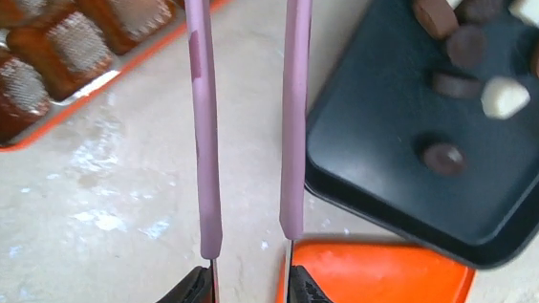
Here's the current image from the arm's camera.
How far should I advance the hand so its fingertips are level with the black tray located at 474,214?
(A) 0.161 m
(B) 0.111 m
(A) 0.161 m
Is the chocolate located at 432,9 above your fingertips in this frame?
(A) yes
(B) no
(A) yes
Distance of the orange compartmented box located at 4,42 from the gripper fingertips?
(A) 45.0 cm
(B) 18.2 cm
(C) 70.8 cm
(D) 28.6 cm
(B) 18.2 cm
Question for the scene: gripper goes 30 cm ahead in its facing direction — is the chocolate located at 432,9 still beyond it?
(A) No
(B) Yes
(A) No
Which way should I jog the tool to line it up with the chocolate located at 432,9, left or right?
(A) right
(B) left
(A) right
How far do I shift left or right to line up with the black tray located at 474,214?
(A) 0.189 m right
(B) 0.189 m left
(A) 0.189 m right
